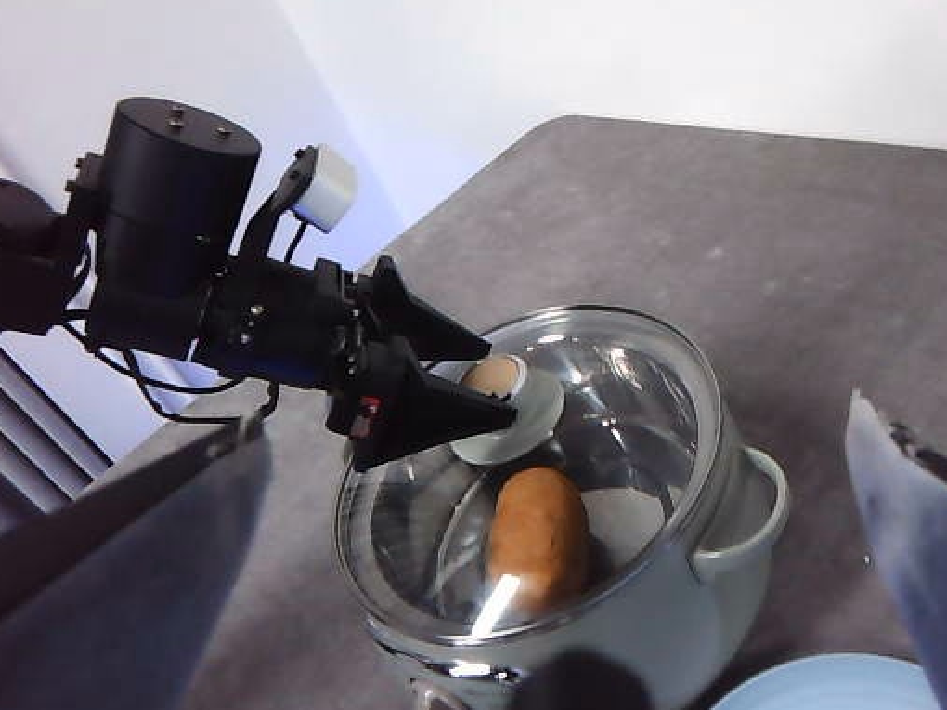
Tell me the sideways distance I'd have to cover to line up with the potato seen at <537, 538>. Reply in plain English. My estimate is 16 mm to the left.
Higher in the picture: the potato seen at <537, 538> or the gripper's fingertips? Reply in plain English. The gripper's fingertips are higher in the picture.
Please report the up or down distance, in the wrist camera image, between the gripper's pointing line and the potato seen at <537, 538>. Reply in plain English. Nudge it 241 mm down.
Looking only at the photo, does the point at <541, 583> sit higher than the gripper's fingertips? No.
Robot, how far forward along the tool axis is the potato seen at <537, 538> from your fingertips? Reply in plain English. 276 mm ahead.
